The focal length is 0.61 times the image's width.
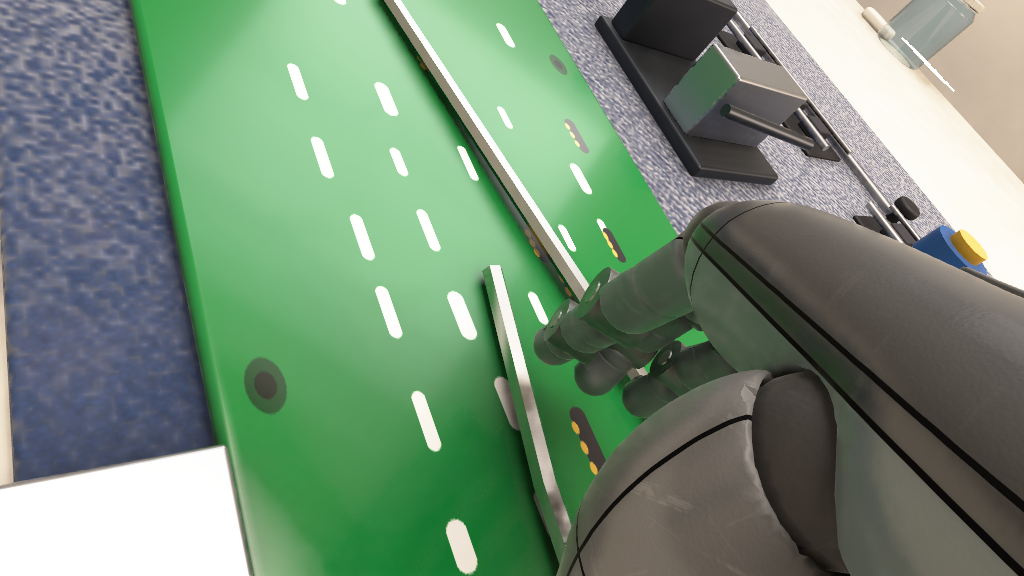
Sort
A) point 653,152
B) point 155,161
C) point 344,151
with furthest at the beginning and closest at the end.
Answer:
point 653,152 > point 344,151 > point 155,161

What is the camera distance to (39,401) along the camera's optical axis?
0.18 metres

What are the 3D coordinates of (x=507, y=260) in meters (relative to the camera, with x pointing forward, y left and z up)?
(0.315, 0.002, 0.014)

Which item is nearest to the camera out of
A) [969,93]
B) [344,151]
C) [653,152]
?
[344,151]

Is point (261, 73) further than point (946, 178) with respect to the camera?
No

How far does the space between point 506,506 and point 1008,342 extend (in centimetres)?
19.3

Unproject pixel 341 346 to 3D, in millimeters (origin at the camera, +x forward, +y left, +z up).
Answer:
(238, 64, -22)

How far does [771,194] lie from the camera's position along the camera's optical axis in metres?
0.56

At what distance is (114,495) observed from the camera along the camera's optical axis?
16.4 centimetres

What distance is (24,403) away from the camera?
0.18 m

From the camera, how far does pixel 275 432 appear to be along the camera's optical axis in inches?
8.15

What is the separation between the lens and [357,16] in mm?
367

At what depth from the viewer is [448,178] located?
1.072ft

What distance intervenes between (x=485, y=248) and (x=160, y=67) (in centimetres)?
16.1

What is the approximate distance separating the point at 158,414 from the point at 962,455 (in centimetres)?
20.9

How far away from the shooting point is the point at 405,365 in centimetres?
24.8

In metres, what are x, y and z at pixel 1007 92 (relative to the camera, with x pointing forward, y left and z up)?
(1.627, -1.272, 0.502)

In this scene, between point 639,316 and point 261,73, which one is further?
point 261,73

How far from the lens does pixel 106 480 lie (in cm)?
16.5

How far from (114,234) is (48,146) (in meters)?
0.04

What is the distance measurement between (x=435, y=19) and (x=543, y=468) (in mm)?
303

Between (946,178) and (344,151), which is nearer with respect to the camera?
(344,151)

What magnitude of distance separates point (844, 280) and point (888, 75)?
1.36 m
